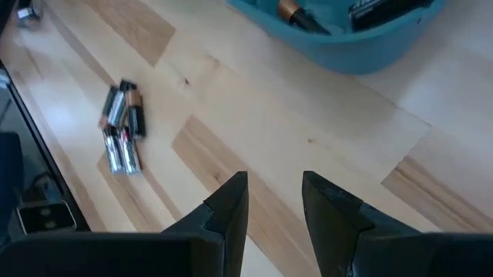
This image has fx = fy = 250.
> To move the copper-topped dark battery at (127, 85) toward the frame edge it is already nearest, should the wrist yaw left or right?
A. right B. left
A
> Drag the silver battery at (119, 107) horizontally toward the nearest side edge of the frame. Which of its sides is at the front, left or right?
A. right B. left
B
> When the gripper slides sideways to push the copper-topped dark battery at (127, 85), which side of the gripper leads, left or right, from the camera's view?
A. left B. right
A
